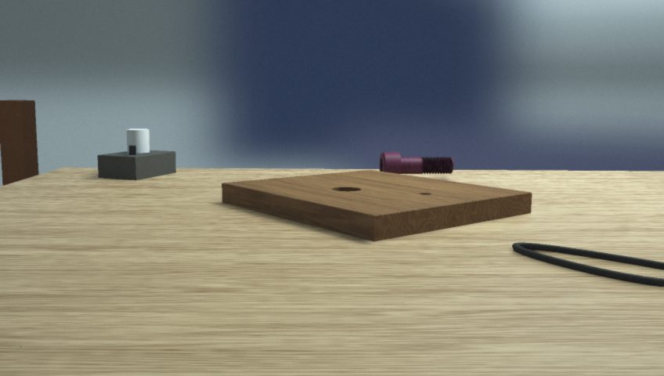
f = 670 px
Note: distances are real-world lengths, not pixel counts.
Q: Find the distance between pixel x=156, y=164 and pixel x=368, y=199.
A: 34.4 cm
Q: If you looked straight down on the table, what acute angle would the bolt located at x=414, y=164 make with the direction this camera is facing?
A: 83°
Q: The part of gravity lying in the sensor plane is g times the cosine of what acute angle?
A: 8°
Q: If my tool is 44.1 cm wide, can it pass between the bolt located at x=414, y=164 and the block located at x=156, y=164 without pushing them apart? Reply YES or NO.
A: NO
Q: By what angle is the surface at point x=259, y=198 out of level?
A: 90°
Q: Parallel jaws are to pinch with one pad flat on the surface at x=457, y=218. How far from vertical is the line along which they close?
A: 90°
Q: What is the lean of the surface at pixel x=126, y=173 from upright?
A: 0°
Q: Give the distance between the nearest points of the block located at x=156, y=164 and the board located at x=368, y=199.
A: 18.2 cm
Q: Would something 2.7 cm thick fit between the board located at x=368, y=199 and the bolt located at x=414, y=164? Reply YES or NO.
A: YES
